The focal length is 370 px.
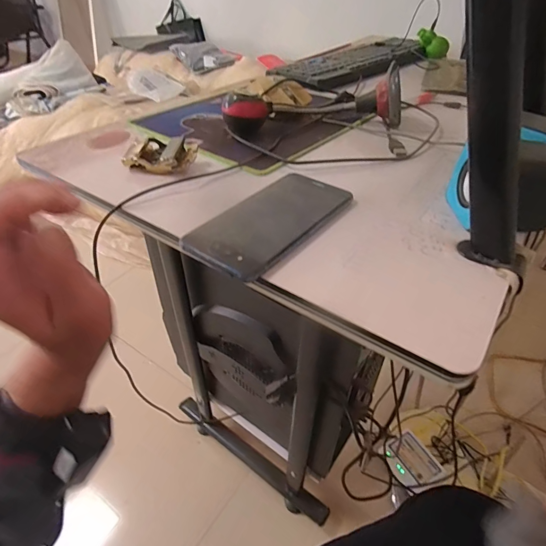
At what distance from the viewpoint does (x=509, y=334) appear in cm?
137.4

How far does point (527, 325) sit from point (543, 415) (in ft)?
1.789

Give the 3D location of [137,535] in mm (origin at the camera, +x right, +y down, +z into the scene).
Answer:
(-275, 531, 742)

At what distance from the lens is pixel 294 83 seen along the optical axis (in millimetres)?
522

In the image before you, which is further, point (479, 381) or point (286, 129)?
point (479, 381)

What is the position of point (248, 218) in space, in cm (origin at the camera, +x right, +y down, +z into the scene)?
(-2.1, -4.5, 30.5)

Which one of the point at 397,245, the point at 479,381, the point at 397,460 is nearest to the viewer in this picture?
the point at 397,245

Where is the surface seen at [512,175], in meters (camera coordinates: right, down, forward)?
(0.159, -0.064, 0.243)

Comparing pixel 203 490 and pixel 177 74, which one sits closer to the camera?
pixel 203 490

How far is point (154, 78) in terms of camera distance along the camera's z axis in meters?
1.621

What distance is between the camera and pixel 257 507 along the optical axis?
76.6cm

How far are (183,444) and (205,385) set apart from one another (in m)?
0.209

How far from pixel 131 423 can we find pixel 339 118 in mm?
799

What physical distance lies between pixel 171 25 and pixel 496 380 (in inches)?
99.25

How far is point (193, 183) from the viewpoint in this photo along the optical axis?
1.197 feet

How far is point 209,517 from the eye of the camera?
75.9 cm

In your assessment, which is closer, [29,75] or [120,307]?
[120,307]

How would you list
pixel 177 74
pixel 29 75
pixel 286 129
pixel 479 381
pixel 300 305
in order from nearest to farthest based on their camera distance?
pixel 300 305 < pixel 286 129 < pixel 479 381 < pixel 29 75 < pixel 177 74

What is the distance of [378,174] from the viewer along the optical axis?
1.282 ft

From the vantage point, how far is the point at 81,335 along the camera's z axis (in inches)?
9.35

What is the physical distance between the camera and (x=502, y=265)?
0.889 feet

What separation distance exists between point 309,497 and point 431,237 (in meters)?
0.666

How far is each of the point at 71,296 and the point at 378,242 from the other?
0.724ft
